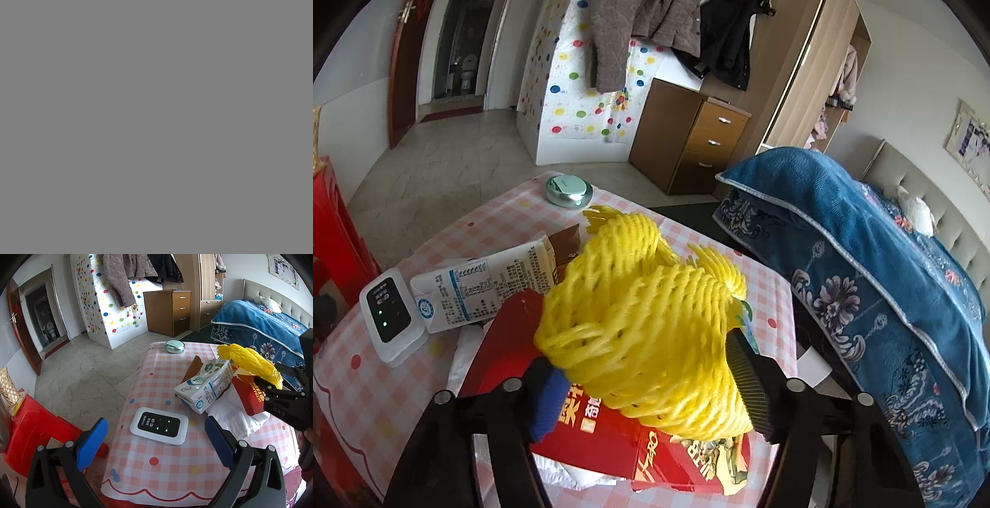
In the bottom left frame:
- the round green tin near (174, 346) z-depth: 36.2 cm
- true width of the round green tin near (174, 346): 6.7 cm
